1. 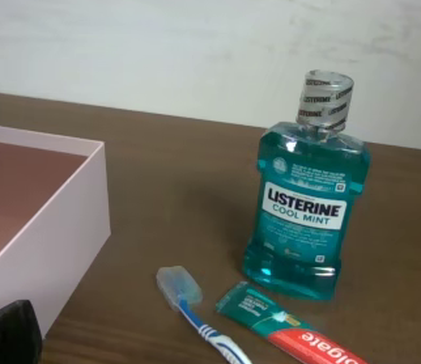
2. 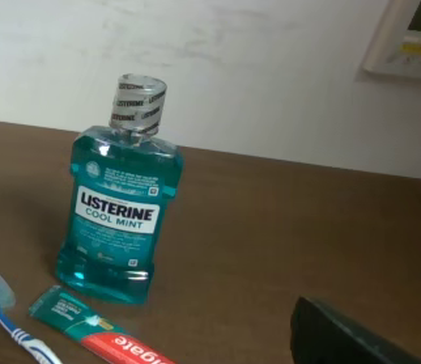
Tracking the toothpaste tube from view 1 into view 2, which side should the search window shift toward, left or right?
left

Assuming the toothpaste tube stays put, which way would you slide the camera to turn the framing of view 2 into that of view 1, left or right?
left

